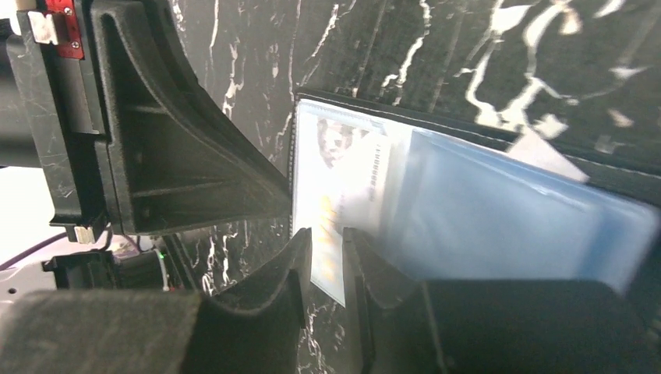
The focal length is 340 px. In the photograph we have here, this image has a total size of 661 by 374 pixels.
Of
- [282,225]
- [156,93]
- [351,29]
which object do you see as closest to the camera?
[156,93]

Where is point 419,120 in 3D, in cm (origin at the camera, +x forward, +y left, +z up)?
(12.5, -3.3, 2.6)

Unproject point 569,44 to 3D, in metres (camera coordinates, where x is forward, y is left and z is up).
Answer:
(0.086, -0.062, 0.038)

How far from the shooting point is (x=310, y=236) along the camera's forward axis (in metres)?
0.136

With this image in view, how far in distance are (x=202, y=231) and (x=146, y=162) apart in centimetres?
22.4

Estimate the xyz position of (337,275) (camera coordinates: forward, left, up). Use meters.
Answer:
(0.165, -0.003, -0.041)

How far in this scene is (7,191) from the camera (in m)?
0.596

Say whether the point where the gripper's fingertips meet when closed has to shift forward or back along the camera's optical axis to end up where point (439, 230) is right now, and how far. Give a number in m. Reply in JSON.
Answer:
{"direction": "back", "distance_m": 0.039}

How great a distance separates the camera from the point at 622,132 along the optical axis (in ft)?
0.266

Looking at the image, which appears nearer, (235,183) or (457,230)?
(457,230)

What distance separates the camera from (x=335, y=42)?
0.504 ft

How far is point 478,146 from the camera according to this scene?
104 mm

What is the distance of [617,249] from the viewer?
7.4 centimetres

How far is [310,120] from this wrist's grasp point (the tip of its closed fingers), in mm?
53

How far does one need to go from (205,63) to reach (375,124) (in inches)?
8.04

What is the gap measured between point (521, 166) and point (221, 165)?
0.124 meters

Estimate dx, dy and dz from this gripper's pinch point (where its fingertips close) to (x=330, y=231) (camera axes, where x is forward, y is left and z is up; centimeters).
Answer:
(1.3, -0.1, -0.1)

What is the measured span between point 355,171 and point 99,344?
0.118 m

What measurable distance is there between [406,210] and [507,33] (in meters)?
0.063

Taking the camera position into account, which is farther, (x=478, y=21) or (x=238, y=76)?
(x=238, y=76)

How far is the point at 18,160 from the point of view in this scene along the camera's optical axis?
13.9cm

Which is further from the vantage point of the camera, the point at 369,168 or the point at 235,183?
the point at 235,183

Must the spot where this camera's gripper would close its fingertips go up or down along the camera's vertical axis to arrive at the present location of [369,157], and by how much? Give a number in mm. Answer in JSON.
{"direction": "up", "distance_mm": 32}

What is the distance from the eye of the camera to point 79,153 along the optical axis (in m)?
0.133

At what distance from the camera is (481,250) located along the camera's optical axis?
98 mm

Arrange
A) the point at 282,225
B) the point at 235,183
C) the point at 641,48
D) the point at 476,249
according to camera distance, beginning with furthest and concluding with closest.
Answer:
the point at 282,225 → the point at 235,183 → the point at 476,249 → the point at 641,48
